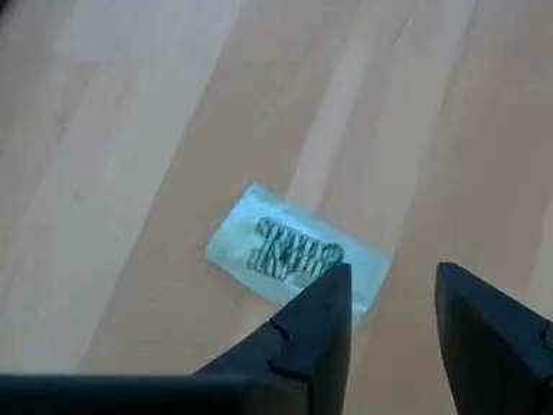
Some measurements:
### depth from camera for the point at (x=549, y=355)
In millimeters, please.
Approximately 59 mm

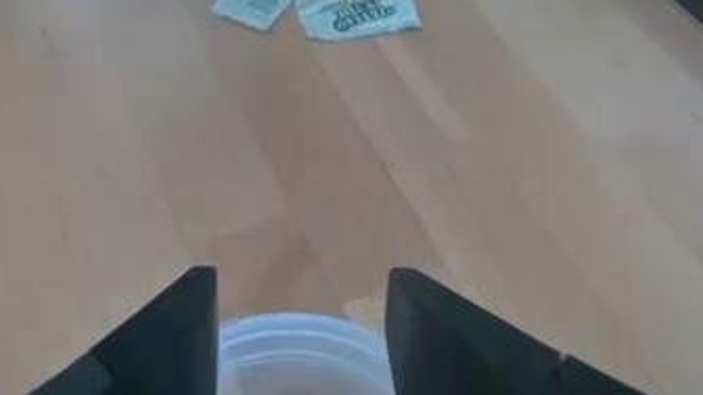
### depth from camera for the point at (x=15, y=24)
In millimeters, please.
Approximately 333 mm

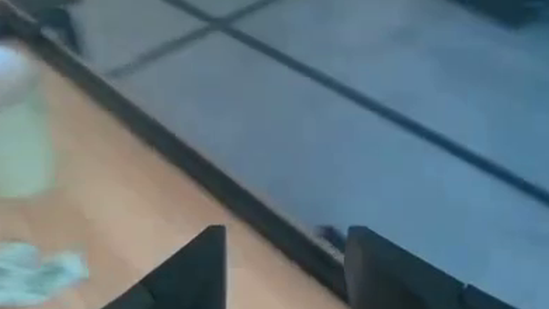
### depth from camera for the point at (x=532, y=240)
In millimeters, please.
Approximately 1593 mm

